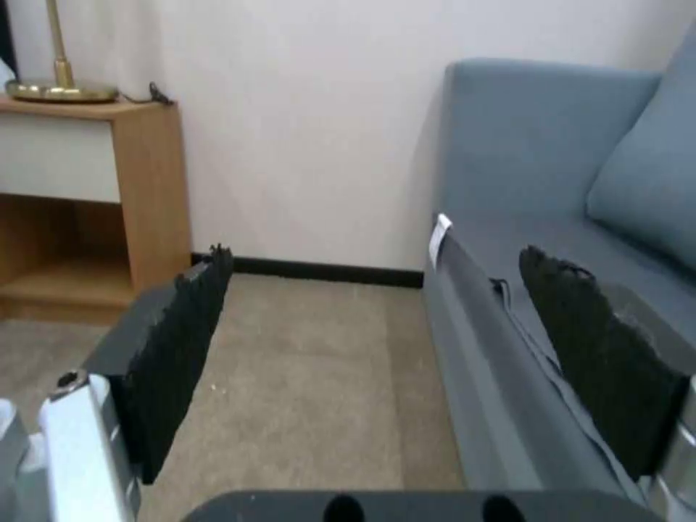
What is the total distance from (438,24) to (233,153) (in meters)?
0.703

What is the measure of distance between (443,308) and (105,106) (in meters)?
0.903

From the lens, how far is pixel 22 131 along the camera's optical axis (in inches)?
32.14

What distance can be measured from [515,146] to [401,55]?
38.8 cm

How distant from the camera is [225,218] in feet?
3.990

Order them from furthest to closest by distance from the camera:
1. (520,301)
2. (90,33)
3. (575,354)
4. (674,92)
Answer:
(90,33), (674,92), (520,301), (575,354)

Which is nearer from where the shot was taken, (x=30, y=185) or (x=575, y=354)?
(x=575, y=354)

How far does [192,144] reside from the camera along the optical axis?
3.792 ft

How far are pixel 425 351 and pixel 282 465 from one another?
0.473 meters

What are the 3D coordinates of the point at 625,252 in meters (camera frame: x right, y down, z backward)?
(0.572, -0.013, -0.727)

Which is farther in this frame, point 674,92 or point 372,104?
point 372,104

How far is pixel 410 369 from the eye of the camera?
92.1cm

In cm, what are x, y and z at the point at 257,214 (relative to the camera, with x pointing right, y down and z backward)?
(-31.2, -12.0, -120.8)

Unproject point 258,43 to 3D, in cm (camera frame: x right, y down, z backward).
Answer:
(-27.4, -49.6, -106.7)

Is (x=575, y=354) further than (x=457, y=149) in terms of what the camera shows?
No

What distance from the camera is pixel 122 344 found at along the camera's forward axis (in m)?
0.080

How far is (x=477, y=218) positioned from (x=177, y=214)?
0.904 metres

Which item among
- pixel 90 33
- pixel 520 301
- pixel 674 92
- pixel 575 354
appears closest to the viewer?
pixel 575 354

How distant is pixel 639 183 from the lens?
0.778m

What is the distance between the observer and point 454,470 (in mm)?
695

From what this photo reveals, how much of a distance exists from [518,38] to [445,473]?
0.927 meters

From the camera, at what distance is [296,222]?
121.3cm

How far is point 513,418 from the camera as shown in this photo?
0.452 m
